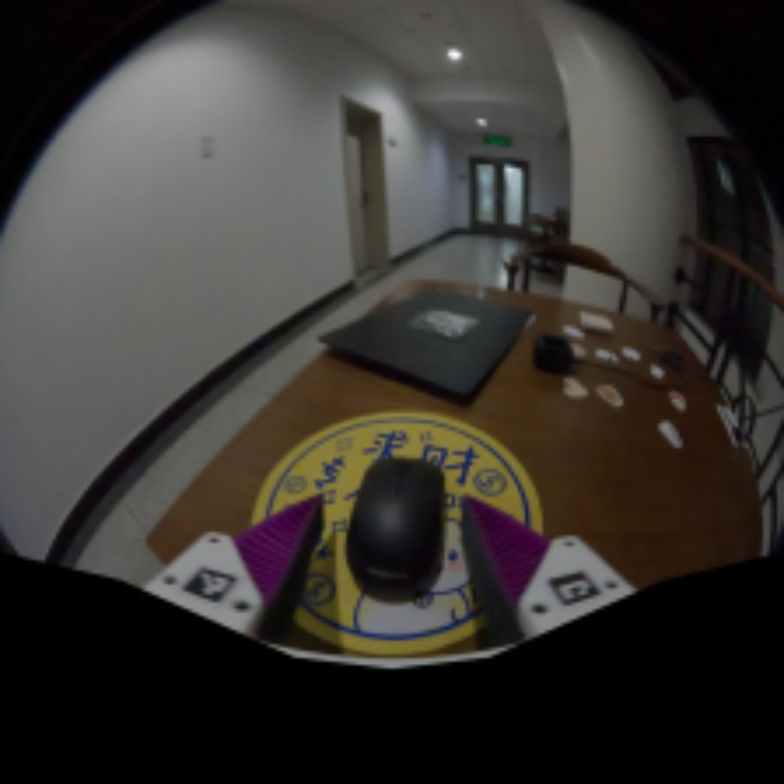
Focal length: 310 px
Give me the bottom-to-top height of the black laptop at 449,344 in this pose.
19 mm.
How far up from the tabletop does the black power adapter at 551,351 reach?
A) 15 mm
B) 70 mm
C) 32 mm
C)
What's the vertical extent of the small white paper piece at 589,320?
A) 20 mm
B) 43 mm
A)
